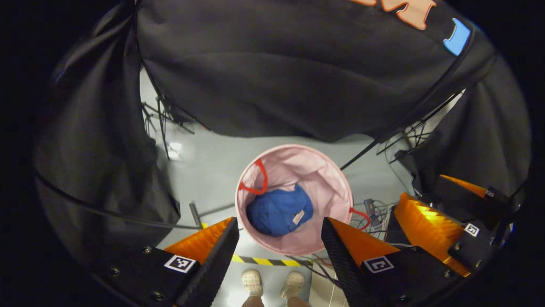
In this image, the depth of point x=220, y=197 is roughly 90 cm.
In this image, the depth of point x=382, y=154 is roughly 118 cm.
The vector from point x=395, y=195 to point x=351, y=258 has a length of 141 cm.
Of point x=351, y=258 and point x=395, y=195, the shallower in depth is point x=351, y=258.
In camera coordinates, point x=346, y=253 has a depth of 8 cm.
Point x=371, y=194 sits 107 cm from the camera.
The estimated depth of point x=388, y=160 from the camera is 116 cm.
